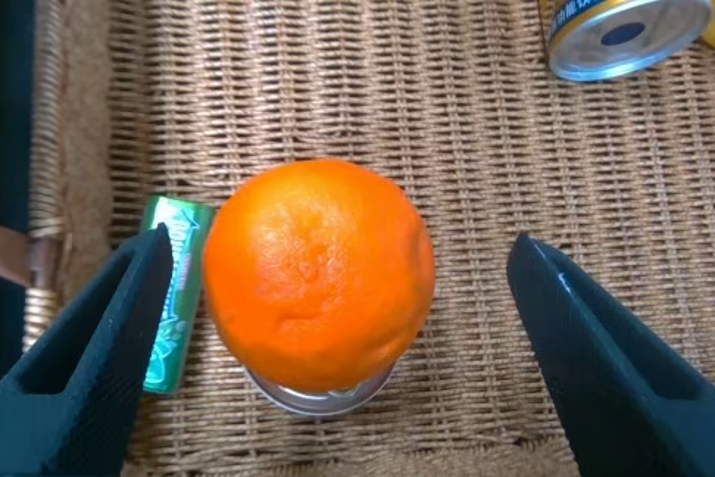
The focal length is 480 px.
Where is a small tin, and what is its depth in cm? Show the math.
Location: (609, 36)
Edges: (546, 40), (693, 40)
Apparent span = 693 − 546 = 147 px
Actual span ≈ 6.9 cm
Distance from the camera = focal length × actual span / apparent span = 480 × 6.9 / 147 = 22.5 cm
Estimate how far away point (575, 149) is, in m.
0.256
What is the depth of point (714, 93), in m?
0.270
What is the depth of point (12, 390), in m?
0.079
